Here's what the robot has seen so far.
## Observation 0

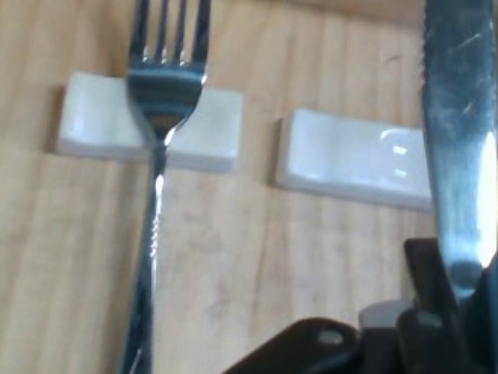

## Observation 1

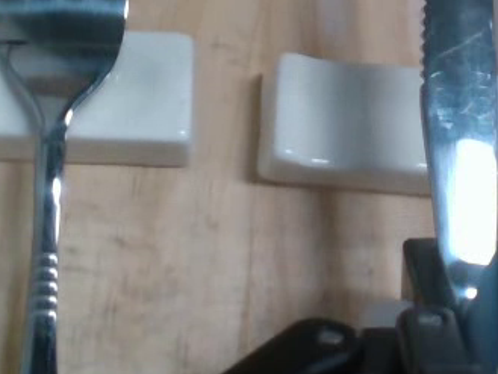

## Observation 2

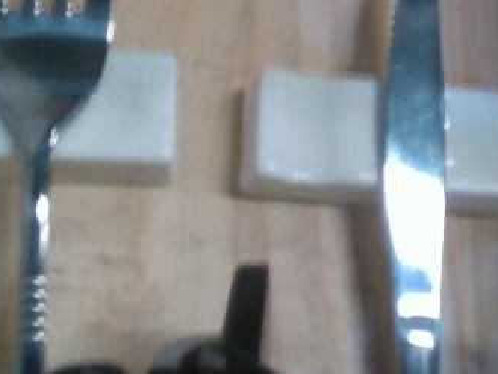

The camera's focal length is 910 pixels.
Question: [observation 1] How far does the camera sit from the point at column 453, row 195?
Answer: 16.9 cm

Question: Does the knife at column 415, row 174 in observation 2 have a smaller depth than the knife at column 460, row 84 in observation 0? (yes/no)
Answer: no

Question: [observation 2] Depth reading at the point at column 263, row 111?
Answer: 23.9 cm

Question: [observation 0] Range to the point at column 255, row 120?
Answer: 40.7 cm

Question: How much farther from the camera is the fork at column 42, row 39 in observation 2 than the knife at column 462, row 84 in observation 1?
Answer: 5.4 cm

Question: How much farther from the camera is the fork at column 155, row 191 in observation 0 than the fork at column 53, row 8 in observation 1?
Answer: 14.6 cm

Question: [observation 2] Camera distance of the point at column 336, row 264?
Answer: 24.6 cm

